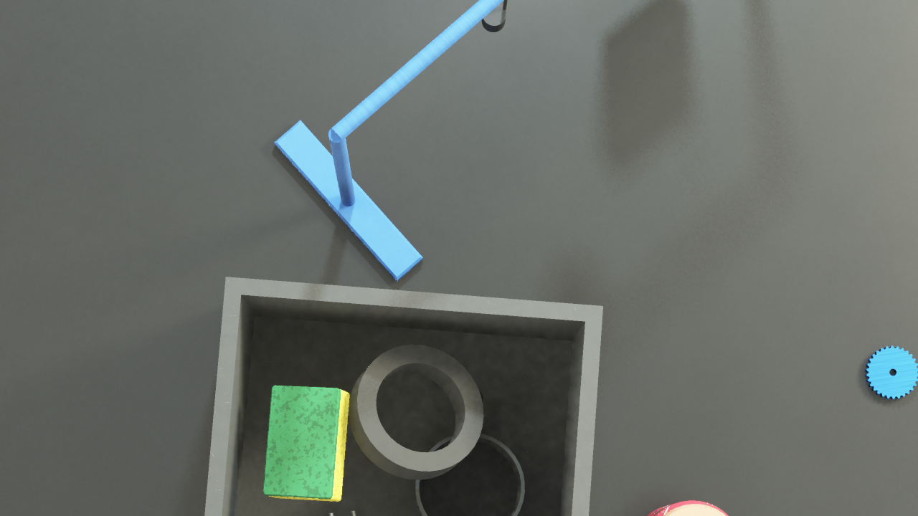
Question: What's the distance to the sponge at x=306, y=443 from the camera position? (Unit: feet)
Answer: About 6.6 ft

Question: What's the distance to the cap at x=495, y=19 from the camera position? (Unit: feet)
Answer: About 6.3 ft

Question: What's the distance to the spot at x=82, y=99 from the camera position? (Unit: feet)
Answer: About 7.1 ft

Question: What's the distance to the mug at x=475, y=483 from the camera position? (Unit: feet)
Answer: About 6.9 ft

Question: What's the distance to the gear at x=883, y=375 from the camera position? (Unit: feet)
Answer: About 7.0 ft

